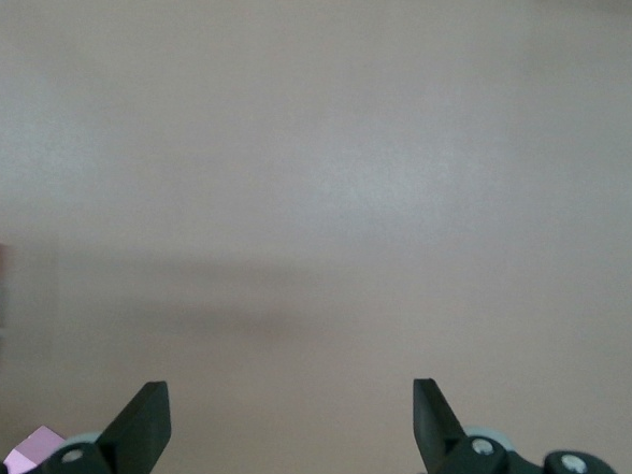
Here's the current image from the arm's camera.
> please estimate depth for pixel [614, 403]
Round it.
0.63 metres.
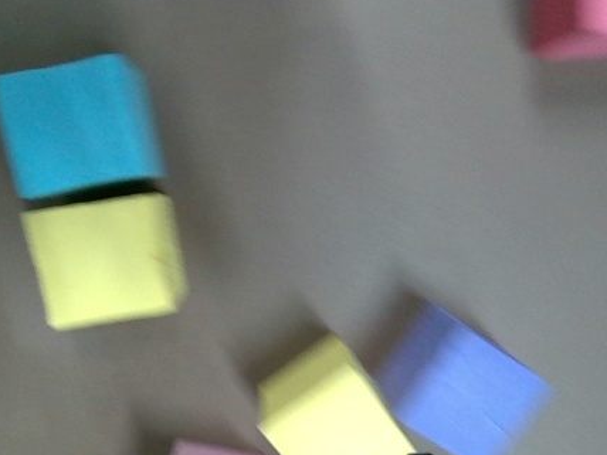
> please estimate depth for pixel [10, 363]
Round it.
0.33 metres.
